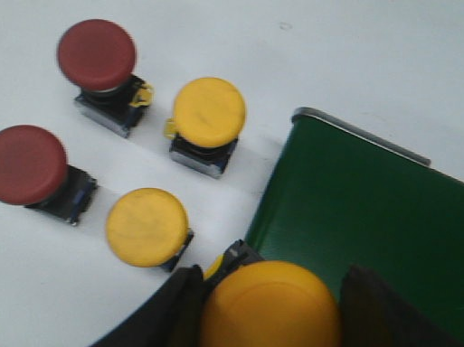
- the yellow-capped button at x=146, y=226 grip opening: 3.7 centimeters
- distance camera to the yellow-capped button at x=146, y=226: 21.1 centimeters
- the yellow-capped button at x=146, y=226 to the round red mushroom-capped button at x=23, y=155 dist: 6.5 centimeters
